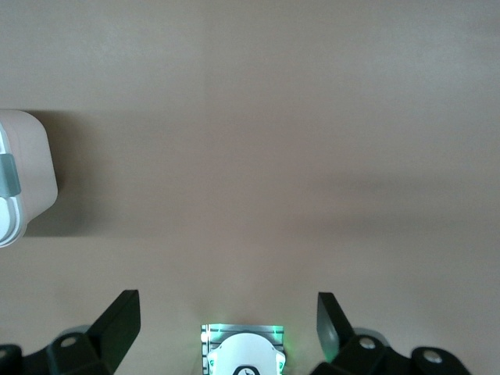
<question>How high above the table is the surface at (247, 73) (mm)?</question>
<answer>0 mm.</answer>
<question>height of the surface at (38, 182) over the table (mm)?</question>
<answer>77 mm.</answer>
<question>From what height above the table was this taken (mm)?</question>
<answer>593 mm.</answer>
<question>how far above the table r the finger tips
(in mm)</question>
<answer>454 mm.</answer>
